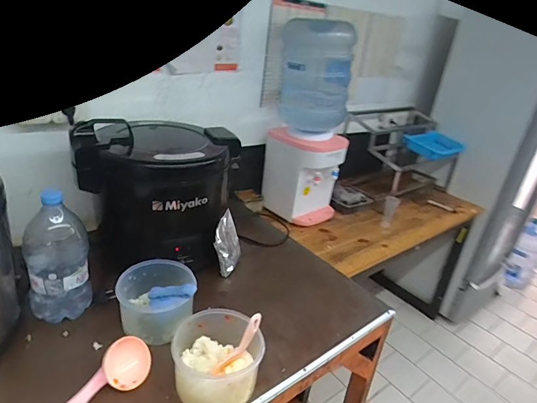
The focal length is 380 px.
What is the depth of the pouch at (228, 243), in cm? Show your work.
Edge pixels: (228, 208), (225, 277)
Real span ≈ 20.5 cm
Apparent span = sqrt((228 - 225)^2 + (277 - 208)^2) = 69 px
Distance from the camera = focal length * real span / apparent span = 380 * 20.5 / 69 = 112.9 cm
